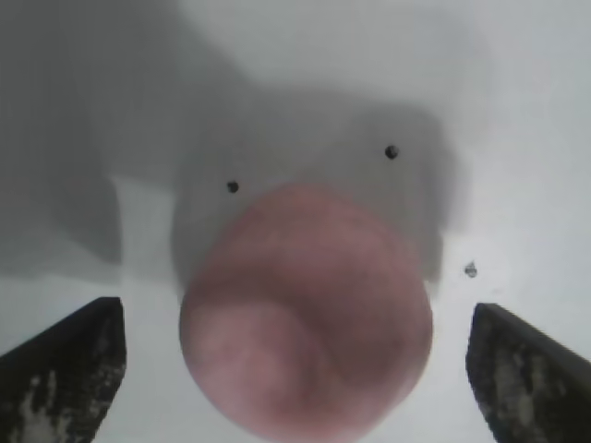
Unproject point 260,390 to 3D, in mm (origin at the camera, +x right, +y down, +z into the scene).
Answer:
(-10, 46, 122)

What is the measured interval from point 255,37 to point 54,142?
6.8 centimetres

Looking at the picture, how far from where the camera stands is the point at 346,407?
0.113m

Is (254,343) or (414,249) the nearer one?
(254,343)

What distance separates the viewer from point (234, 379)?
0.402ft

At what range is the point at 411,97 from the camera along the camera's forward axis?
0.456ft

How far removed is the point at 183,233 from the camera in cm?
15.0

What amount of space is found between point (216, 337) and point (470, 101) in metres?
0.097

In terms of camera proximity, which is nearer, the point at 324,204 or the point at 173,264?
the point at 324,204

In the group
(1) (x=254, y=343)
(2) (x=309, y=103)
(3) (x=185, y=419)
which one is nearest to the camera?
(1) (x=254, y=343)

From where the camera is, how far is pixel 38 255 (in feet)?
0.502

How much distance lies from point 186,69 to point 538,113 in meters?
0.103

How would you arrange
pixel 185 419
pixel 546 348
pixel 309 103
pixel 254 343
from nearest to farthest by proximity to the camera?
pixel 546 348 < pixel 254 343 < pixel 309 103 < pixel 185 419

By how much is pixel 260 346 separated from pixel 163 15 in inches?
3.75

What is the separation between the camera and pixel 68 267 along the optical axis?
154 mm

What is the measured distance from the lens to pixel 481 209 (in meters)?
0.146

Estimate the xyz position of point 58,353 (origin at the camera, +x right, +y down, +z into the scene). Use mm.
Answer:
(-45, 27, 90)

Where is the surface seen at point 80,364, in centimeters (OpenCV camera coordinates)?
(-4.5, 3.1, 9.8)

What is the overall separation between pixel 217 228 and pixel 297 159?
0.034m

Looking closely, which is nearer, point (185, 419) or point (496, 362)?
point (496, 362)

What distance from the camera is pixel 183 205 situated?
148 millimetres

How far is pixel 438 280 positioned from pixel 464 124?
49 mm

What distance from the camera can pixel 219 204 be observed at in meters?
0.148
